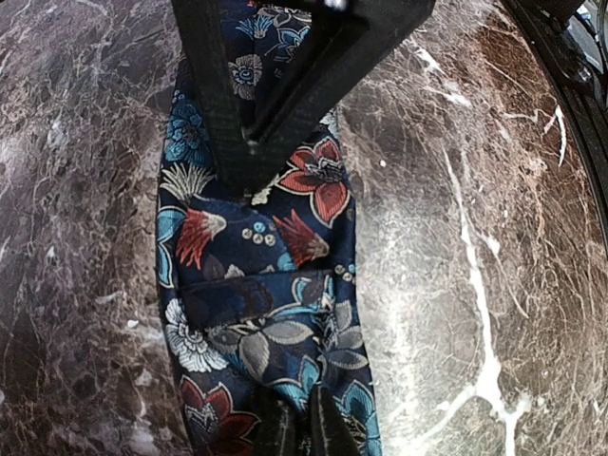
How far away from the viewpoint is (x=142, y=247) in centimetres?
10.7

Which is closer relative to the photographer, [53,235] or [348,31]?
[348,31]

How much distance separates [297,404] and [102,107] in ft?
0.459

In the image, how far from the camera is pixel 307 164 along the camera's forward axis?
0.116 meters

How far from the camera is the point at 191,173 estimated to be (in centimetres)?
11.2

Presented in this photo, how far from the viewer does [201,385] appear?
0.090m

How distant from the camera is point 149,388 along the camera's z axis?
9.3 cm

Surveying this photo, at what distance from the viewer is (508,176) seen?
0.136 m

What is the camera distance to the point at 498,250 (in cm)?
12.3

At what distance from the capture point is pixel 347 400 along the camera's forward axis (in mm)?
92

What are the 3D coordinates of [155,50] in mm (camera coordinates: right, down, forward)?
(-69, -87, 133)

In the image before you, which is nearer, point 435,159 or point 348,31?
point 348,31

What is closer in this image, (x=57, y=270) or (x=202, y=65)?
(x=202, y=65)

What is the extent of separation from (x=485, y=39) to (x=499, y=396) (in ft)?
0.699

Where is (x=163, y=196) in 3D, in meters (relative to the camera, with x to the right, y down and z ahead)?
(-0.047, -0.012, 0.109)

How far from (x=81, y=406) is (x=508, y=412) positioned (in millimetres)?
169

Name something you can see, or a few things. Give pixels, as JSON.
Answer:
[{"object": "tie", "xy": [256, 323]}]

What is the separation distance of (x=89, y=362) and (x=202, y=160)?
8.5 cm
